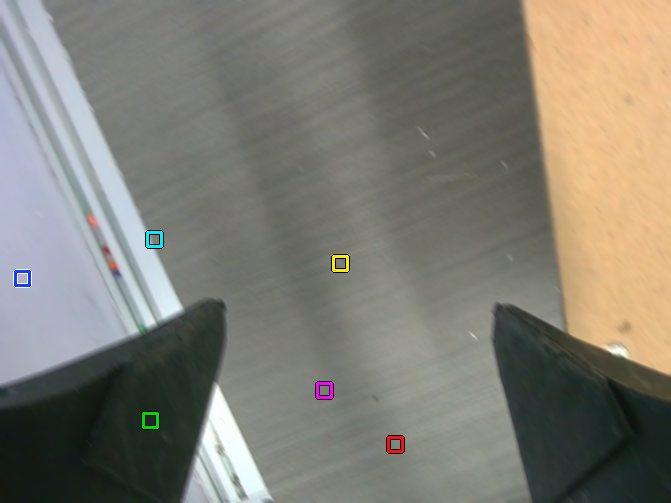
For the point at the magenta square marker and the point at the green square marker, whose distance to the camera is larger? The point at the magenta square marker.
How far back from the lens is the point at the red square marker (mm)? About 382 mm.
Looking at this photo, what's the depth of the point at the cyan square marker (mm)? About 393 mm.
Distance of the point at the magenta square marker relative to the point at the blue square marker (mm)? About 254 mm.
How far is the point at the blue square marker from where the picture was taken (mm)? About 363 mm.
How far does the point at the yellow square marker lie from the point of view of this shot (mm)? About 371 mm.
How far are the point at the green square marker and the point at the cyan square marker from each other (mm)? About 317 mm.
